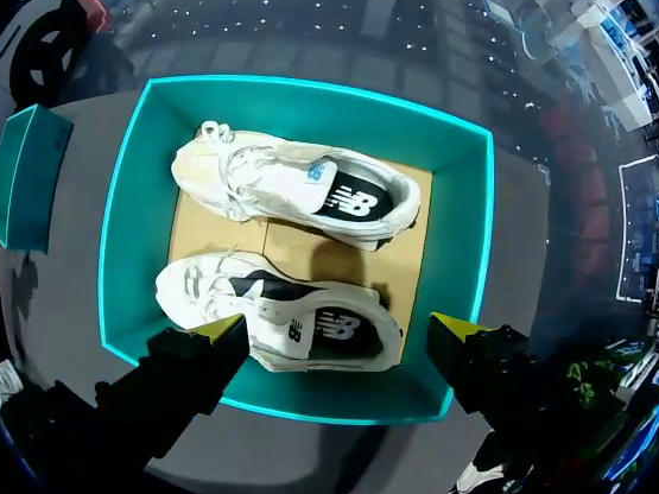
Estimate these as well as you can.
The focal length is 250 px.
Q: quick q: the surface at (356, 146) farther from cam than the surface at (135, 121)?
A: Yes
Q: Tell me how far into the scene the surface at (249, 270) sits, measured from the camera.
A: 10.5 in
Q: What's the distance to the surface at (271, 276) from the camera position?
A: 10.5 in
Q: What depth would a depth sensor at the camera report for the surface at (371, 219)?
A: 10.0 in
Q: The surface at (228, 90) is how far from the camera?
A: 7.9 in
Q: What is the distance between the surface at (249, 270) and the surface at (476, 211), measured point to point?
A: 9.6 in
